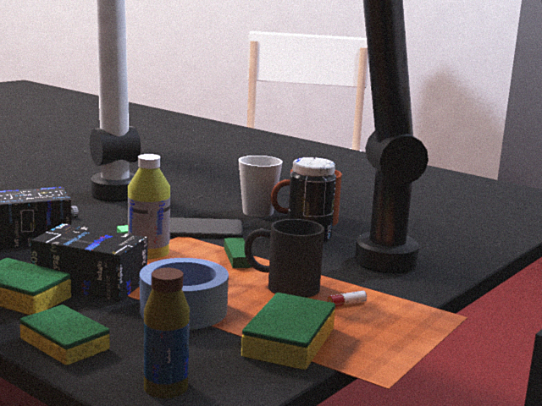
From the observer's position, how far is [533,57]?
121.38 inches

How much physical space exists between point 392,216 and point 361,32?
2912 mm

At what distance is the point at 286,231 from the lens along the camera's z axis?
1054 millimetres

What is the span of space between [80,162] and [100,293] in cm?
68.8

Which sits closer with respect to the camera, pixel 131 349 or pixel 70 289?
pixel 131 349

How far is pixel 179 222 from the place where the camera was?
125.8 centimetres

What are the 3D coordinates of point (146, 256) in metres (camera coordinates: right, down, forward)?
(-0.161, 0.069, 1.031)

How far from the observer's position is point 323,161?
1216mm

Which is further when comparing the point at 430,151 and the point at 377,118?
the point at 430,151

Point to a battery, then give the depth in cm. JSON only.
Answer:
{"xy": [348, 298], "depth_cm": 99.5}

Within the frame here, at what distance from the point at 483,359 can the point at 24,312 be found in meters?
1.71

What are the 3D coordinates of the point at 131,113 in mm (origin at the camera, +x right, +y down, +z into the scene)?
(-374, -240, 2148)

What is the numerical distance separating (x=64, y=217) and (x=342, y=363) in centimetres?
50.4

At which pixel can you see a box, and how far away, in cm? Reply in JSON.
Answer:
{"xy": [93, 259], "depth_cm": 97.4}

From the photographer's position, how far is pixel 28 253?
1.12 m

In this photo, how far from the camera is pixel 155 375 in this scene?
0.77 metres

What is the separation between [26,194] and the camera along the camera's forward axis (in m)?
1.17

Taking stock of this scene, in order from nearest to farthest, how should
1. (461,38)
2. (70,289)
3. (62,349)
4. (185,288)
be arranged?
(62,349) < (185,288) < (70,289) < (461,38)

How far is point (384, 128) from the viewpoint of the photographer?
1075mm
